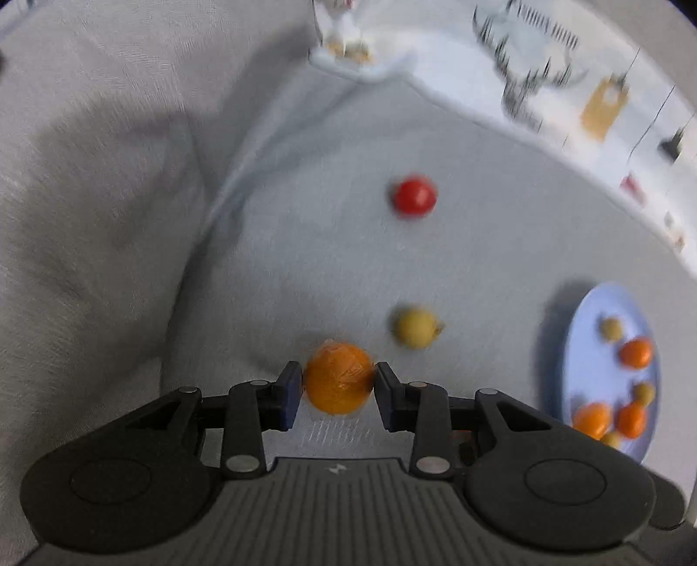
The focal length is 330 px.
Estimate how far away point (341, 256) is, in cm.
22.8
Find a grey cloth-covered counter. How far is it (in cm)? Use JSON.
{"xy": [501, 244], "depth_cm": 25.9}
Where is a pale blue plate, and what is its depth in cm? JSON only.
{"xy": [584, 348], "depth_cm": 24.0}
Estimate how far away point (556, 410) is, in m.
0.211
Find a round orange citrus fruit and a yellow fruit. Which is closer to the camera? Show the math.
Round orange citrus fruit: pixel (339, 378), depth ≈ 14.0 cm
Yellow fruit: pixel (415, 328), depth ≈ 20.0 cm
Comparison: 14.0 < 20.0
Closer to the camera: round orange citrus fruit
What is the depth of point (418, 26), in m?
0.322
